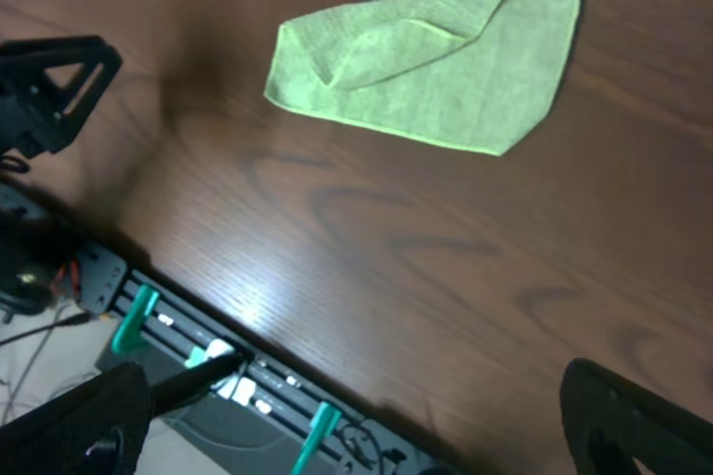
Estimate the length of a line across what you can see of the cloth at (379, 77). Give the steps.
Real size ≈ 30.8 cm
Endpoints: (270, 77), (560, 77)
Size in the image = 560 - 270 = 290 px
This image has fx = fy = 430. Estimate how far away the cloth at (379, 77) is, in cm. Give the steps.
Depth = focal length * real size / size in the image = 430 * 30.8 / 290 = 45.7 cm
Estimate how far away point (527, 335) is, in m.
0.421
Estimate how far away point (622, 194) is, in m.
0.414
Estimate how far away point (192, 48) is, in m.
0.506
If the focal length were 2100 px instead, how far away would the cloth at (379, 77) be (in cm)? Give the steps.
Depth = focal length * real size / size in the image = 2100 * 30.8 / 290 = 223.0 cm
